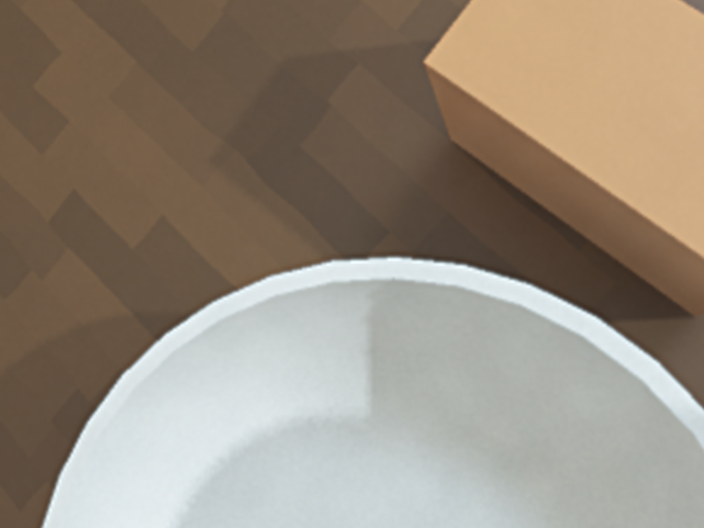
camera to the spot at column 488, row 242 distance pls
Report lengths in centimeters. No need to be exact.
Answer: 14 cm
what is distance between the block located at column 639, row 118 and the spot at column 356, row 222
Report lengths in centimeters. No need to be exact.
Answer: 6 cm
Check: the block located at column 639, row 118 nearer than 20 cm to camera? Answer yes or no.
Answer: yes
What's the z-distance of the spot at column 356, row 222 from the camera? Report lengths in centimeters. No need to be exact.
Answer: 15 cm
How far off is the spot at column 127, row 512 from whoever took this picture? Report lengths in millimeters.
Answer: 126 mm
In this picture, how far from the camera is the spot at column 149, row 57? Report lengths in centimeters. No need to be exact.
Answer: 17 cm
